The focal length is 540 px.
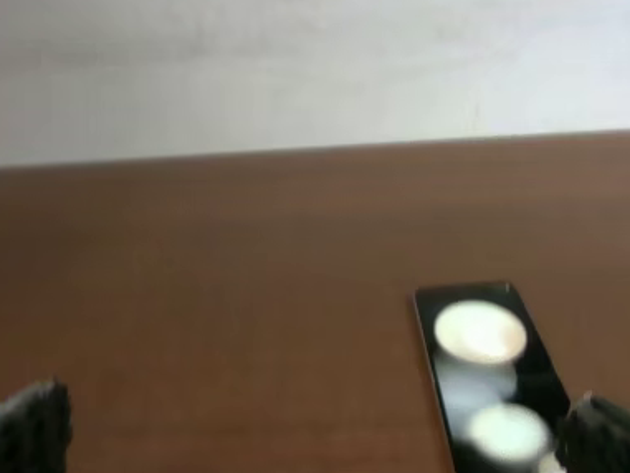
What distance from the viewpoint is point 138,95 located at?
0.60 metres

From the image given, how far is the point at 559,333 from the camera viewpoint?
1.097ft

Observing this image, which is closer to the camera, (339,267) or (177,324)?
(177,324)

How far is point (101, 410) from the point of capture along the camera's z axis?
31.5cm

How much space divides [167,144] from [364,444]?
1.484 feet

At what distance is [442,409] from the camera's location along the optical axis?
0.29 meters

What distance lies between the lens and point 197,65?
1.888ft

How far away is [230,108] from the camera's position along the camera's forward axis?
0.60 meters

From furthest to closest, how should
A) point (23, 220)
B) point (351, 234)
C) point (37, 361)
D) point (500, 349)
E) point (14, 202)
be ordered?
point (14, 202)
point (23, 220)
point (351, 234)
point (37, 361)
point (500, 349)

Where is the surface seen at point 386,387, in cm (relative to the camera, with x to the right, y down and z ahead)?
(4.1, 8.8, 31.1)

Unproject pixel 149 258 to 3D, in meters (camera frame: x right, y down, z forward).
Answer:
(-0.138, 0.019, 0.451)

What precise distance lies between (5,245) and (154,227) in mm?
135

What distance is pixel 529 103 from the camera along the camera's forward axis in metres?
0.58

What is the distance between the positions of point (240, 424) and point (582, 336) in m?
0.21

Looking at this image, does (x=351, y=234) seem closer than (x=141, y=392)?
No

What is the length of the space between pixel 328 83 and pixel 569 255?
12.17 inches

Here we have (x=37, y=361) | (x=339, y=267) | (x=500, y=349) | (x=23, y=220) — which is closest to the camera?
(x=500, y=349)

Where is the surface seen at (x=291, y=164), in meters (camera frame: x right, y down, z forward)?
(-0.025, -0.078, 0.585)

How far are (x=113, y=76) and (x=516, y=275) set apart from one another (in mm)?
464

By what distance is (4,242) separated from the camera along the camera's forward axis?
0.50 metres

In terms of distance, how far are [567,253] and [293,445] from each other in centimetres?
25.7

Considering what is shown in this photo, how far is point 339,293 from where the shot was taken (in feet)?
1.28

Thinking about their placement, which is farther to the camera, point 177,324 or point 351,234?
point 351,234
